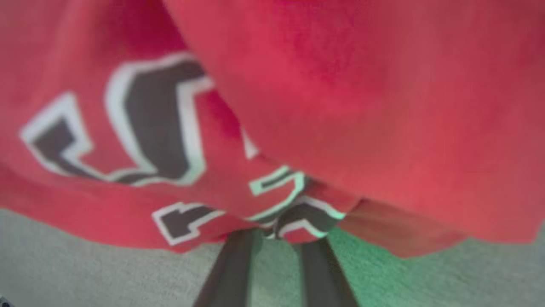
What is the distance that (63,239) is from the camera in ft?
0.419

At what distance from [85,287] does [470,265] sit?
0.698ft

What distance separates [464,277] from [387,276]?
35 mm

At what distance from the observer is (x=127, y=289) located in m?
0.121

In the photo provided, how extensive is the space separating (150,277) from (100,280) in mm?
36

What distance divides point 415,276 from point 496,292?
1.53 inches

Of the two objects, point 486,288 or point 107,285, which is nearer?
point 486,288

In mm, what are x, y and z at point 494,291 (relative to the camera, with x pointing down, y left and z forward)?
(65, -105, 94)

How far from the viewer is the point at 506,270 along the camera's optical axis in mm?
93

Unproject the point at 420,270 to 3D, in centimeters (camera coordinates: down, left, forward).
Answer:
(5.5, -7.0, 9.8)

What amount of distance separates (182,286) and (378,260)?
4.08 inches

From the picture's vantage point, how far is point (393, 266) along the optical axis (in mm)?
99

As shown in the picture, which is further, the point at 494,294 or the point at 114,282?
the point at 114,282

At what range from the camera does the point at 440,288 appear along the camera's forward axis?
0.097 meters

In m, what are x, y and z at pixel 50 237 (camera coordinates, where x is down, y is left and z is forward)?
(0.054, 0.142, 0.130)

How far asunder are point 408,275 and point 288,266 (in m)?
0.056

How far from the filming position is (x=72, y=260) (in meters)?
0.127

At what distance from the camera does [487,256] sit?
0.094 meters

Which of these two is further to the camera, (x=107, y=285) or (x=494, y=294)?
(x=107, y=285)

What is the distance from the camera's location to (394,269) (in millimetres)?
99

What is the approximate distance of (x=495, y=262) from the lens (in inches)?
3.69
